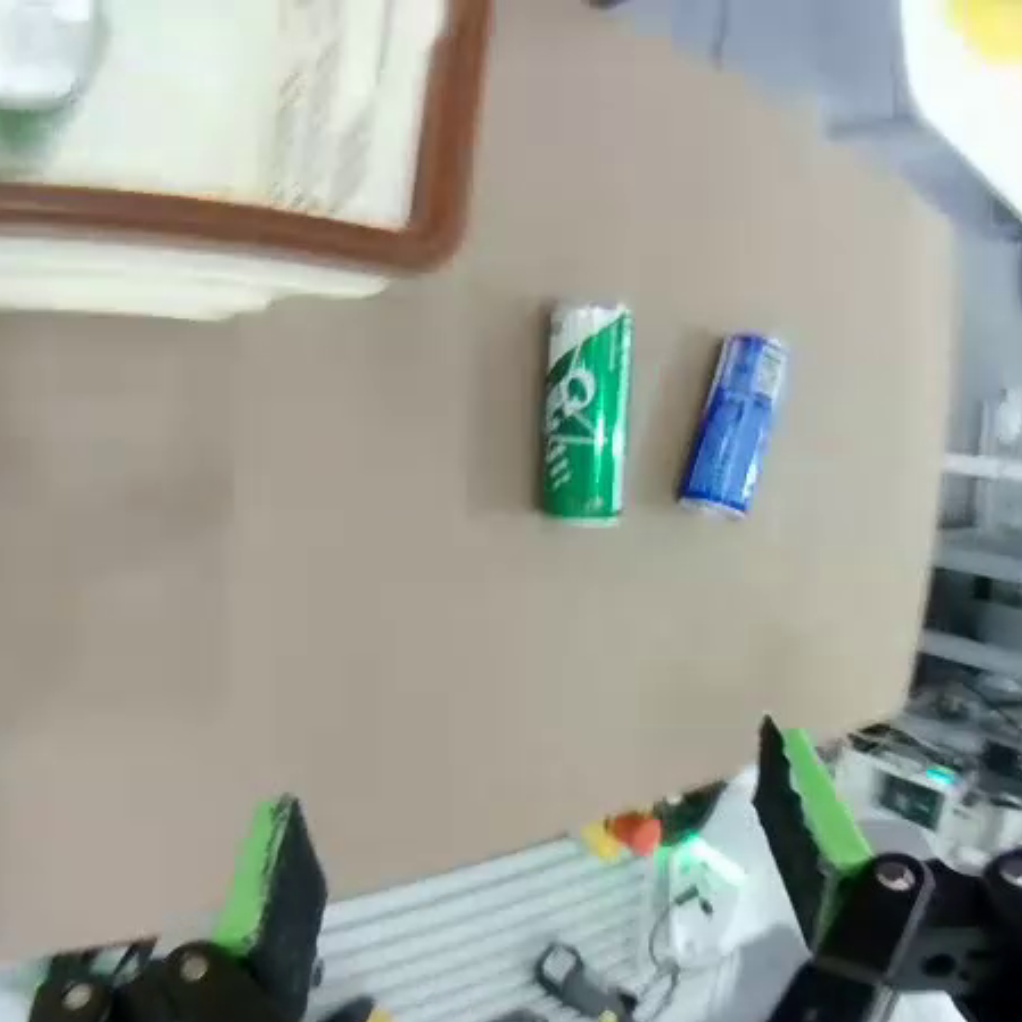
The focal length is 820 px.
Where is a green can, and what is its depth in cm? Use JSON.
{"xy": [588, 376], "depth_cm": 47.8}
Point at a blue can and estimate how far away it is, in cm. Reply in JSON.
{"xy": [740, 410], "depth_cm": 57.5}
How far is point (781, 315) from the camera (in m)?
0.64
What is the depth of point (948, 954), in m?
0.09
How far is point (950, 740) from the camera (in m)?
2.48
